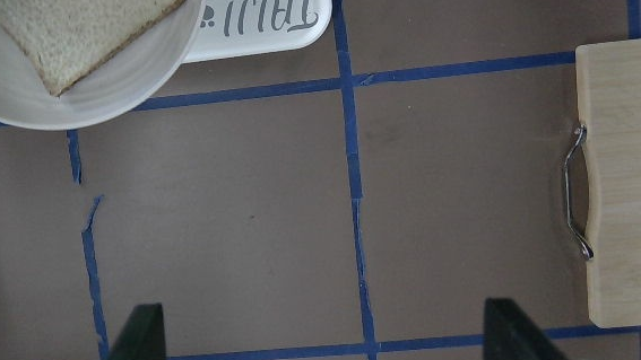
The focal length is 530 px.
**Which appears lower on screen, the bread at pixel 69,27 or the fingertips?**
The fingertips.

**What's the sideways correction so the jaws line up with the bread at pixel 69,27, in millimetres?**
Left 139 millimetres.

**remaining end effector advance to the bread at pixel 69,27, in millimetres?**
165 millimetres.

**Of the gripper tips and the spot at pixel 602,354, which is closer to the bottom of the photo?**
The spot at pixel 602,354.

